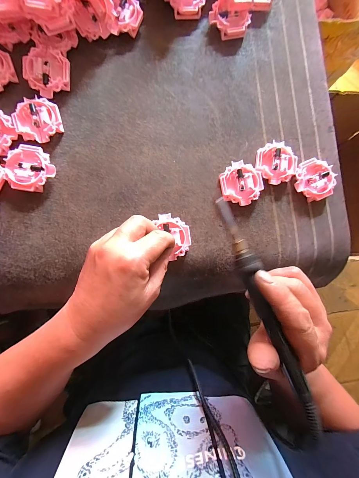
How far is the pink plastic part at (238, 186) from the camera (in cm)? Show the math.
Endpoints: (241, 159), (241, 206)
Actual span ~ 6.0 cm
Span in pixels = 206 - 159 = 47 px
Focal length ~ 220 px
Depth = focal length * actual span / span in pixels = 220 * 6.0 / 47 = 28.1 cm
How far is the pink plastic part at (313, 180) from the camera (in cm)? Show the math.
Endpoints: (315, 157), (315, 201)
Actual span ~ 5.7 cm
Span in pixels = 201 - 157 = 44 px
Depth = focal length * actual span / span in pixels = 220 * 5.7 / 44 = 28.5 cm
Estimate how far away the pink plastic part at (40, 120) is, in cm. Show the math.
Endpoints: (12, 120), (62, 120)
Actual span ~ 5.9 cm
Span in pixels = 62 - 12 = 50 px
Depth = focal length * actual span / span in pixels = 220 * 5.9 / 50 = 26.0 cm
